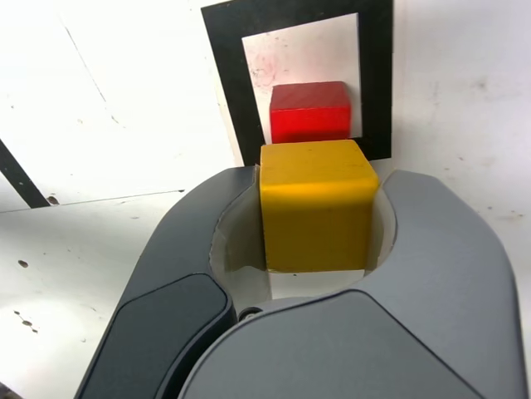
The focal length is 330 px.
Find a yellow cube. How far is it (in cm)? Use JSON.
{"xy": [318, 184], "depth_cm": 10.4}
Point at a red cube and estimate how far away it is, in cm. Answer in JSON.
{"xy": [307, 111], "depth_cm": 15.7}
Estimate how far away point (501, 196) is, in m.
0.22
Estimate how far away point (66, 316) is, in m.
0.36
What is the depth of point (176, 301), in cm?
7.0
